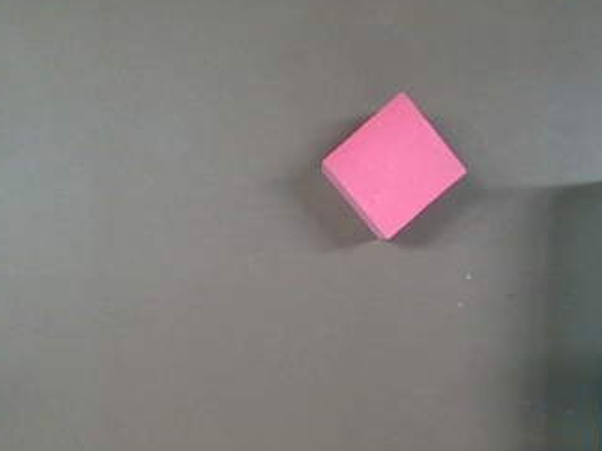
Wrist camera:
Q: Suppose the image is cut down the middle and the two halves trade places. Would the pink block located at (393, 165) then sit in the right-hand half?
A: no
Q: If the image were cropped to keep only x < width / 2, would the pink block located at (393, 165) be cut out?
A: yes
